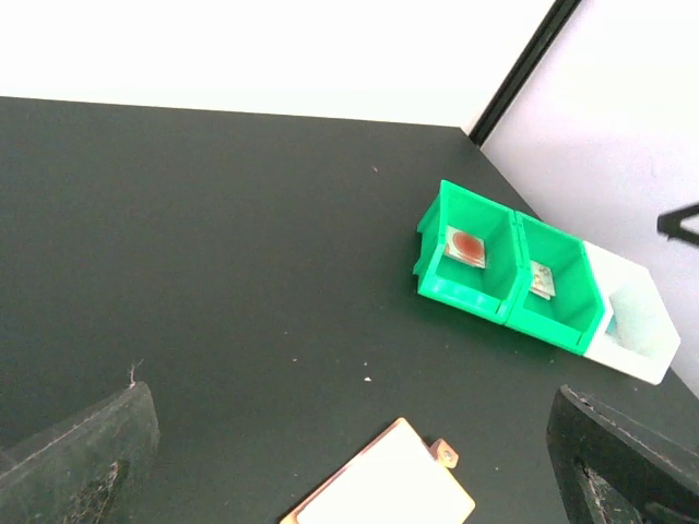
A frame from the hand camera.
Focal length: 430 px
Camera distance of the surface at (468, 298), in meters? Tell me briefly.
Answer:
About 0.526 metres.
The surface at (371, 436) and the surface at (236, 237): distance, in meters? Tell me briefly.
Answer:
Estimated: 0.271 metres.
Is the surface at (237, 326) more in the foreground than the surface at (200, 133)?
Answer:
Yes.
